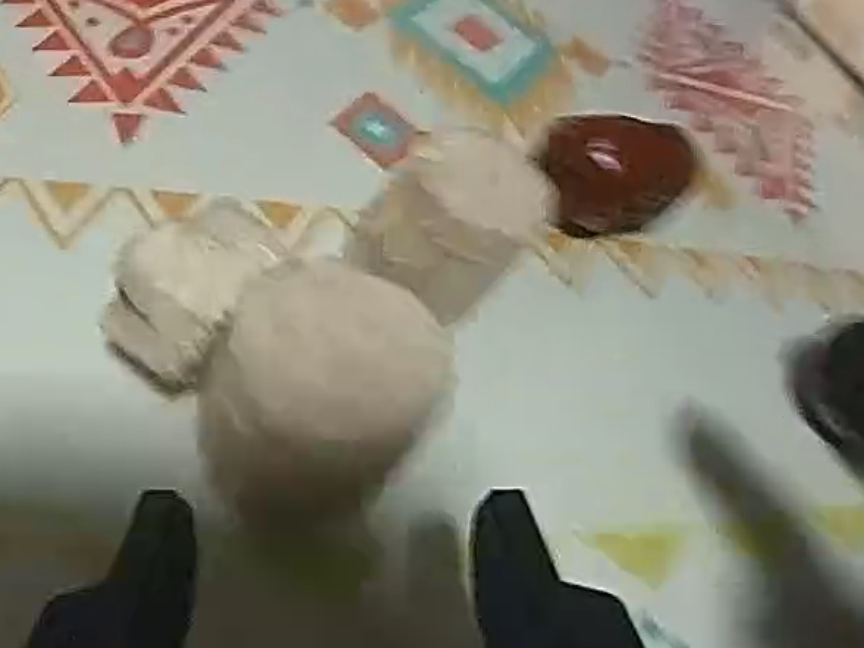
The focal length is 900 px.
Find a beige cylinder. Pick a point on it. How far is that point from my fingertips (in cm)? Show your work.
Where the fingertips would meet: at (332, 514), depth ≈ 13.1 cm
Beige cylinder: at (455, 213), depth ≈ 14.8 cm
Ahead = object depth − fingertip depth = 14.8 − 13.1 = 1.7 cm
Right of the fingertips ≈ 2.0 cm
Down from the fingertips ≈ -4.6 cm
Distance = √(ahead² + right² + down²) = √(1.7² + 2.0² + (-4.6)²) = 5.3 cm
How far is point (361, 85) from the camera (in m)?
0.21
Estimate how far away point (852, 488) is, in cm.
17.9
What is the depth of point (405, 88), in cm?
21.3
